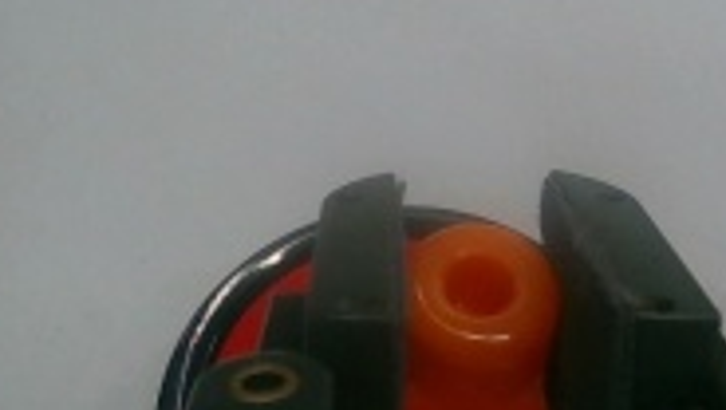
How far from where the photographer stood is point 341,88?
0.578 ft

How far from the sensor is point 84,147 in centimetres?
17.3

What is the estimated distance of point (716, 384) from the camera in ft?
0.23

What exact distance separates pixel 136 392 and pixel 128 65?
0.255 feet

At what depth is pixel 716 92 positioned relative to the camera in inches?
6.58

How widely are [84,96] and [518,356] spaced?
124mm

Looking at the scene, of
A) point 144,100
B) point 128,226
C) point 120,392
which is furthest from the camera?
point 144,100

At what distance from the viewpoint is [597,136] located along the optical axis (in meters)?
0.16

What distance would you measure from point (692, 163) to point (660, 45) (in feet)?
0.11

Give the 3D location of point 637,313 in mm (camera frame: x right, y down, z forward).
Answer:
(23, 9, 72)

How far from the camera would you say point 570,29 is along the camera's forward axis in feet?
0.60

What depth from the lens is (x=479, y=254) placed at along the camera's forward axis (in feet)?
0.31

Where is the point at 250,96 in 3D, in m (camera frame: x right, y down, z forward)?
(-0.023, -0.022, 0.177)

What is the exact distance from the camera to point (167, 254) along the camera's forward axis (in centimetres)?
15.5

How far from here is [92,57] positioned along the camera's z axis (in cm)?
18.9

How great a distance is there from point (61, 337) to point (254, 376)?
3.38 inches

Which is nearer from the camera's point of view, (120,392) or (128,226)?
(120,392)

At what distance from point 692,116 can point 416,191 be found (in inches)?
2.22

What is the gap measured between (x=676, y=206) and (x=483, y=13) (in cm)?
6.3

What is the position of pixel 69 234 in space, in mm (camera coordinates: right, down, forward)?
(-54, 5, 160)

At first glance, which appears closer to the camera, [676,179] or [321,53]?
[676,179]

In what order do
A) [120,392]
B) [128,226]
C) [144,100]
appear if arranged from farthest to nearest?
[144,100] → [128,226] → [120,392]

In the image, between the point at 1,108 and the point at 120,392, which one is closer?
the point at 120,392
